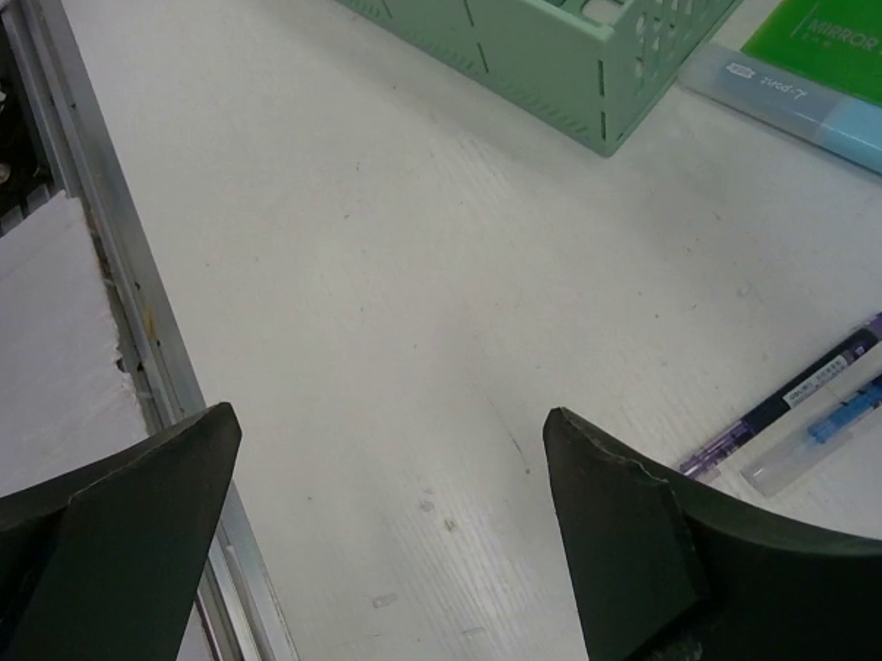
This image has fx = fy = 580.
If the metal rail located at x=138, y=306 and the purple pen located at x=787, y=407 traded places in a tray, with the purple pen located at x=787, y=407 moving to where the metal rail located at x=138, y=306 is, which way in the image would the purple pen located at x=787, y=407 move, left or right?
left
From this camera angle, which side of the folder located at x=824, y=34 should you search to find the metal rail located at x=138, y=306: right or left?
left
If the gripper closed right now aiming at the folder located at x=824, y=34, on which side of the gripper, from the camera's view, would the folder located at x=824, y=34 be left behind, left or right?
right
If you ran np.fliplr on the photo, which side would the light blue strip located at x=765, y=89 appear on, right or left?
left
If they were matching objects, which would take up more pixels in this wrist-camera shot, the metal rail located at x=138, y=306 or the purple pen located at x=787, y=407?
the purple pen
